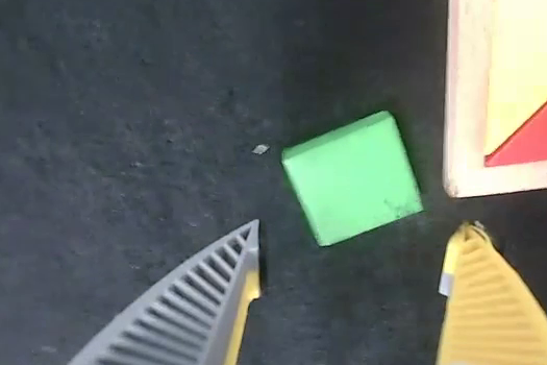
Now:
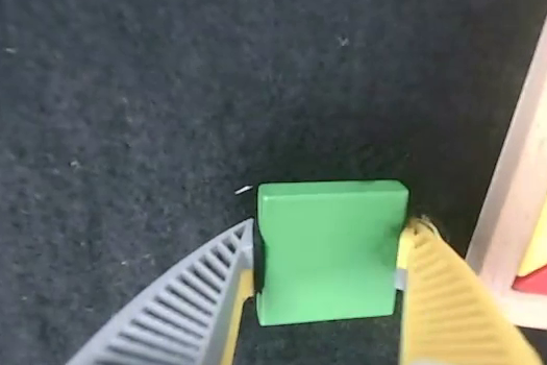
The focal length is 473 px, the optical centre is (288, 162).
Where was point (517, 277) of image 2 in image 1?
[486, 156]
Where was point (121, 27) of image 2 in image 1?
[137, 58]
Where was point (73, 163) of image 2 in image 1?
[135, 164]
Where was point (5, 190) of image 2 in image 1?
[97, 195]
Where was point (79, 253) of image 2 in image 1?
[161, 226]
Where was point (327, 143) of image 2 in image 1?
[311, 97]
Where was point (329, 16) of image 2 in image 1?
[281, 3]
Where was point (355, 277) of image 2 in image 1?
[361, 191]
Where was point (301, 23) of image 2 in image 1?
[263, 15]
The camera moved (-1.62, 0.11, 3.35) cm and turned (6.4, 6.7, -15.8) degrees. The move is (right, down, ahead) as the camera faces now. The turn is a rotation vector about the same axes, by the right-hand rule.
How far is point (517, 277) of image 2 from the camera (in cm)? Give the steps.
In image 1: (486, 156)
Lens distortion: small
With the camera's turn undone = (486, 156) rotated by (-6.4, -6.7, 15.8) degrees = (413, 253)
Parallax in x = 413 - 517 = -104 px
Pixels from centre = 413 - 288 = 125 px
Depth = (focal length * move right - pixels from centre * move ahead) / parallax = (473 * (-1.62) - 125 * 3.35) / (-104) = (-766.26 - 418.75) / (-104) = -1185.01 / (-104) = 11.4 cm
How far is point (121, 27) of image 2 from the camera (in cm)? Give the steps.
In image 1: (137, 58)
Lens distortion: small
With the camera's turn undone = (137, 58) rotated by (-6.4, -6.7, 15.8) degrees = (107, 63)
Parallax in y = 63 - 27 = 36 px
Pixels from centre = 63 - 162 = -99 px
Depth = (focal length * move down - pixels from centre * move ahead) / parallax = (473 * 0.11 - (-99) * 3.35) / 36 = (52.03 - (-331.65)) / 36 = 383.68 / 36 = 10.7 cm
